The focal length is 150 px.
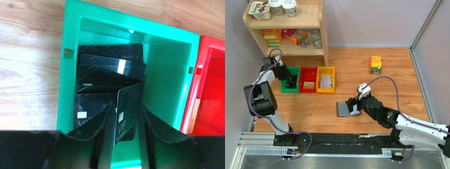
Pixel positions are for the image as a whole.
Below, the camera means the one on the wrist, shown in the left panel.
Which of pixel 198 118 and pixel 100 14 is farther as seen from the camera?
pixel 198 118

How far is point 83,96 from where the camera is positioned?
184 mm

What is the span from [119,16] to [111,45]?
0.250ft

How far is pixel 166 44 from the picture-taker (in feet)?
0.55

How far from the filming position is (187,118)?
6.00 inches

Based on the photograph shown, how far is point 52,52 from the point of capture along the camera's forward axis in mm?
176

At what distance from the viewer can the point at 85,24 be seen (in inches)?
4.95

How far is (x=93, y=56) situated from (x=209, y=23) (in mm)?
195

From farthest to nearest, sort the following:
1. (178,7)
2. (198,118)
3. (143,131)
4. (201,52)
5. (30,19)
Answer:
(198,118) > (178,7) > (30,19) > (201,52) > (143,131)

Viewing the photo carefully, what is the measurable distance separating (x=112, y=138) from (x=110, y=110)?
2.1cm

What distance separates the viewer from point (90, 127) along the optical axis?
85mm

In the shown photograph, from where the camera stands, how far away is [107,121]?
9.4cm

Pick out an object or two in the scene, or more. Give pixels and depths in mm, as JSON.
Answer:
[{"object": "green bin", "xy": [63, 70], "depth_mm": 109}]

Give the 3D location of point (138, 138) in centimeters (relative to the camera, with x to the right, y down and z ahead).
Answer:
(3.7, 7.7, 21.5)

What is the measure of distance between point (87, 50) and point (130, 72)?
0.194 ft

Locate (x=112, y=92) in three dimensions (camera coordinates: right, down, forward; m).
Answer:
(0.000, 0.011, 0.196)

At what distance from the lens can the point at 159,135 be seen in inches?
2.69

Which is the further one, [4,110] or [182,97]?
[4,110]
